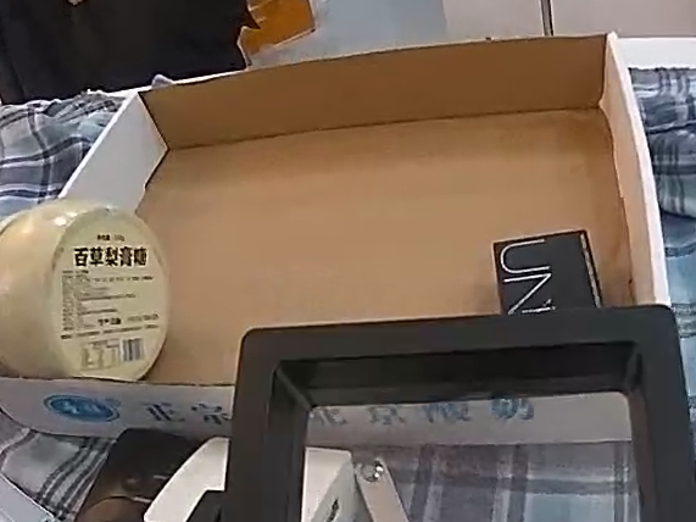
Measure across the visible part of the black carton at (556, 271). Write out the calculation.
True size ≈ 3.4 cm
Edges: (496, 279), (594, 267)
Apparent size = √((594 − 496)² + (279 − 267)²) = 99 px
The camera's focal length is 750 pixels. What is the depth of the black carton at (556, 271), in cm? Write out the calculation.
Depth = focal length × true size / apparent size = 750 × 3.4 / 99 = 25.8 cm
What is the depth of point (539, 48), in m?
0.32
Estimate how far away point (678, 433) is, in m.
0.10
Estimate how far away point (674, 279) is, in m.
0.27
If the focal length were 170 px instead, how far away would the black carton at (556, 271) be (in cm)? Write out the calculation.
Depth = focal length × true size / apparent size = 170 × 3.4 / 99 = 5.8 cm
